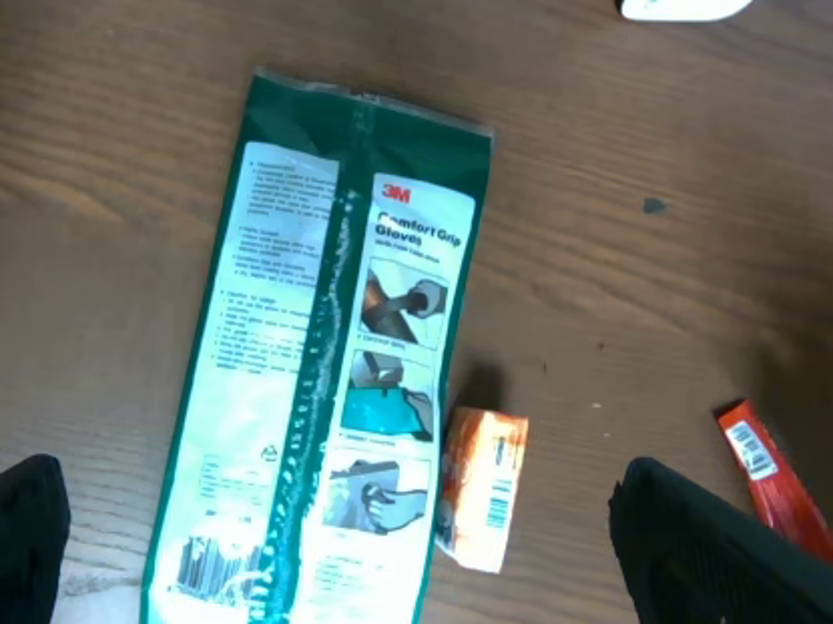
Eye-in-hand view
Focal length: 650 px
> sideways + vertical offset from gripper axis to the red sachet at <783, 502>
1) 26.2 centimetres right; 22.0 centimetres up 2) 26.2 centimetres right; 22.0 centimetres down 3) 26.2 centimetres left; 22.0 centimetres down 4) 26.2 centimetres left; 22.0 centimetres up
2
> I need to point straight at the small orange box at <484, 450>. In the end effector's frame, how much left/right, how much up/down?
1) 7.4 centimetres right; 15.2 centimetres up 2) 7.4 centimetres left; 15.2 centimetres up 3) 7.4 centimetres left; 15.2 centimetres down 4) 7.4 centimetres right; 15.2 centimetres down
4
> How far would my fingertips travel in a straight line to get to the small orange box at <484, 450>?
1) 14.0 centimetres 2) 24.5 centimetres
2
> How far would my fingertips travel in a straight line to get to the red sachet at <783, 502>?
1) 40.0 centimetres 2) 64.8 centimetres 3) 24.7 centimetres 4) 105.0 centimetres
1
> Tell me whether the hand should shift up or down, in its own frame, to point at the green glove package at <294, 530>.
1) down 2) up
1
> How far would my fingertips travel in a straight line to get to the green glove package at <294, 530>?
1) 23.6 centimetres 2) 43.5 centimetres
1
